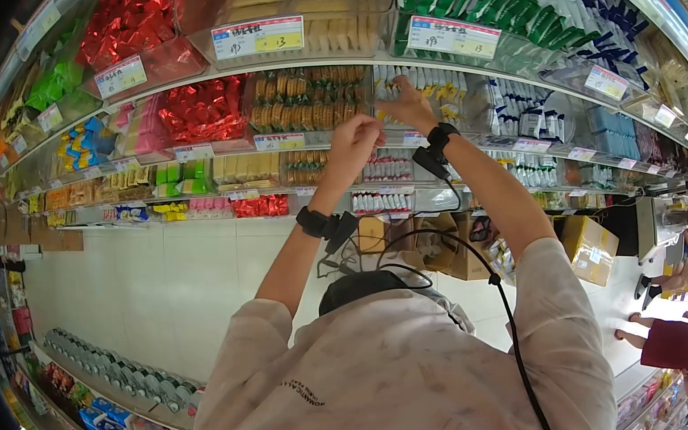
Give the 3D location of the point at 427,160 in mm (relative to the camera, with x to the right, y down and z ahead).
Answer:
(142, -94, 453)

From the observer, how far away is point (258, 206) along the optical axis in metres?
1.066

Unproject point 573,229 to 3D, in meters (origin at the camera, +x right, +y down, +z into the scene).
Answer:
(1.157, 0.073, 1.038)

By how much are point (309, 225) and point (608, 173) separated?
1.365 metres

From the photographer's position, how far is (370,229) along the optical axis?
124.1 centimetres

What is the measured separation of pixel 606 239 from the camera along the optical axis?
0.975m

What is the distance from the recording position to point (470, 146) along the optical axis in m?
0.384

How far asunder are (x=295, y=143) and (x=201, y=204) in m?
0.763

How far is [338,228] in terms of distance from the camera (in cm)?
43.8

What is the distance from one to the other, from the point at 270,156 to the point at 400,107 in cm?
51.0

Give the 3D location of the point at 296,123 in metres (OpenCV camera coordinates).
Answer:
(-0.098, -0.182, 0.522)

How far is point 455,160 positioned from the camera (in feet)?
1.323

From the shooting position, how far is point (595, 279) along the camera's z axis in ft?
3.234

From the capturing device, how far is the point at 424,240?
1.357 metres

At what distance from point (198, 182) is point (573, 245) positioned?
1.614 metres

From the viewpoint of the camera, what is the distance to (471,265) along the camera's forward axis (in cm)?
108.9

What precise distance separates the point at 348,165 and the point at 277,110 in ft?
0.729
